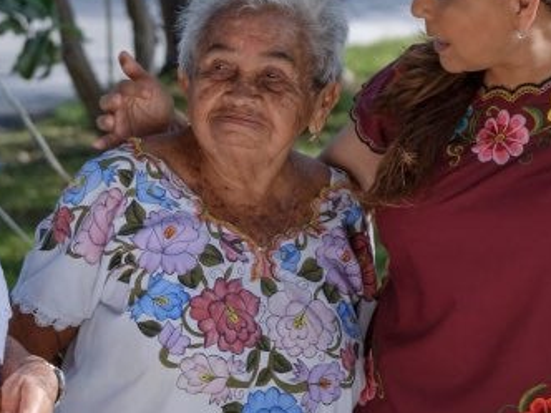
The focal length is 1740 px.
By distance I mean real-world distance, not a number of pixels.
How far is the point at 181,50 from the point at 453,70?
0.48 m

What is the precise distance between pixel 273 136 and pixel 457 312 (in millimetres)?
419

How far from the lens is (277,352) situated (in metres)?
2.84

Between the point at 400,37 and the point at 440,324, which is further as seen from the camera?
the point at 400,37

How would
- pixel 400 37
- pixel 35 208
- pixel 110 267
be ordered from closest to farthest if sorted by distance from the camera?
1. pixel 110 267
2. pixel 35 208
3. pixel 400 37

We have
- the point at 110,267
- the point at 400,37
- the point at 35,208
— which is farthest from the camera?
the point at 400,37

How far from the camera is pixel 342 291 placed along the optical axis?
2960 mm

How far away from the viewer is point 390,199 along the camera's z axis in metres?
2.88

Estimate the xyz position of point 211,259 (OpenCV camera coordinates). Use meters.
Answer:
(-0.10, 0.09, 2.83)

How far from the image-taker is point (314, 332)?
2.87 metres

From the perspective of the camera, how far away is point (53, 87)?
15.6m

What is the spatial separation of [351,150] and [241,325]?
441 millimetres

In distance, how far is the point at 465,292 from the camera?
2.81 metres

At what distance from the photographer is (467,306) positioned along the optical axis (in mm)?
2814

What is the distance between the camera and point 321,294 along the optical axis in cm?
291

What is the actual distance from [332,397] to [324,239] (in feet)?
0.88

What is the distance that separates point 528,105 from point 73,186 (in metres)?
0.76

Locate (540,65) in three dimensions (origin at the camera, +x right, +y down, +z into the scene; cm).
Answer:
(44, -24, 289)

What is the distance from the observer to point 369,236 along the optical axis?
3.05 m

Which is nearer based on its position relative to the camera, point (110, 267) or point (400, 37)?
point (110, 267)

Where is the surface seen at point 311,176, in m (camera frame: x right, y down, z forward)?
(0.06, -0.05, 3.03)

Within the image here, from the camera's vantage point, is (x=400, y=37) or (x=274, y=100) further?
(x=400, y=37)

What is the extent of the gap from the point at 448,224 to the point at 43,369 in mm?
714
